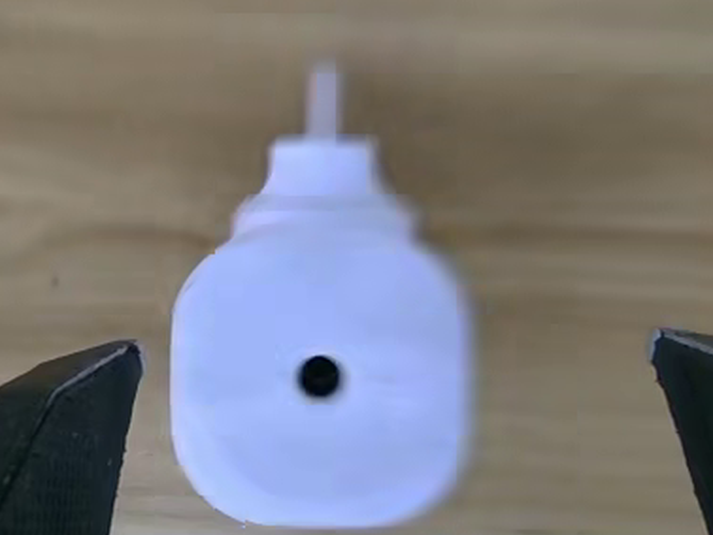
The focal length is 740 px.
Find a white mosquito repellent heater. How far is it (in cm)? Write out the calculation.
Location: (325, 355)
Edges: (178, 298), (463, 298)
Apparent size = 463 − 178 = 285 px
Real size ≈ 5.0 cm
Distance = focal length × real size ÷ apparent size = 740 × 5.0 ÷ 285 = 13.0 cm
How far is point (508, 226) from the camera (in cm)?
16.9
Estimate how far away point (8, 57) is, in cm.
17.2
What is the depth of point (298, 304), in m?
0.125
